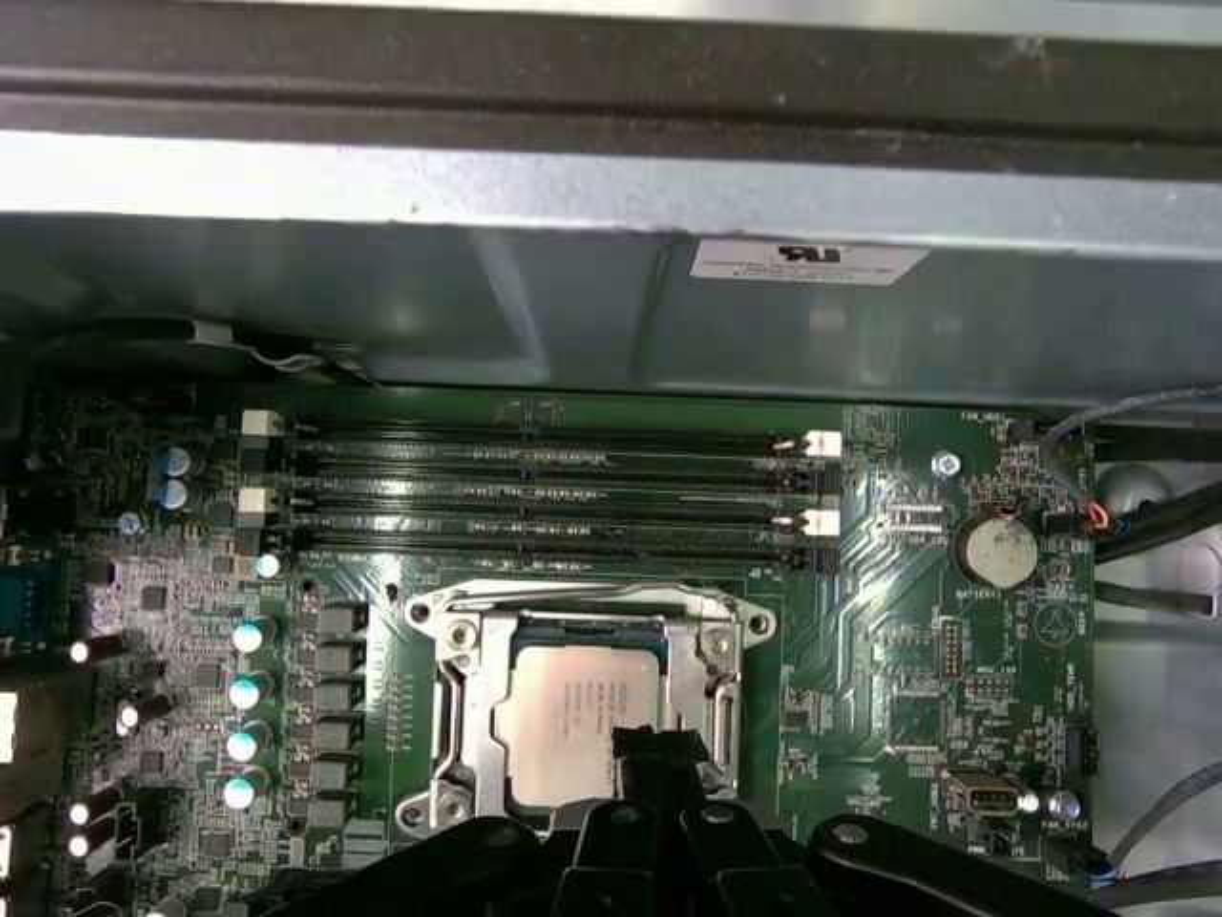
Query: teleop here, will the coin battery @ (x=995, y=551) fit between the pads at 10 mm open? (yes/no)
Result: No
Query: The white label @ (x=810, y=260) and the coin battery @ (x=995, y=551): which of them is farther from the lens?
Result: The coin battery
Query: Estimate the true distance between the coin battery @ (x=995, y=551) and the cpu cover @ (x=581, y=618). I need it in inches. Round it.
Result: 5 in
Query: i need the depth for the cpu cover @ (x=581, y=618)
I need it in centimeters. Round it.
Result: 20 cm
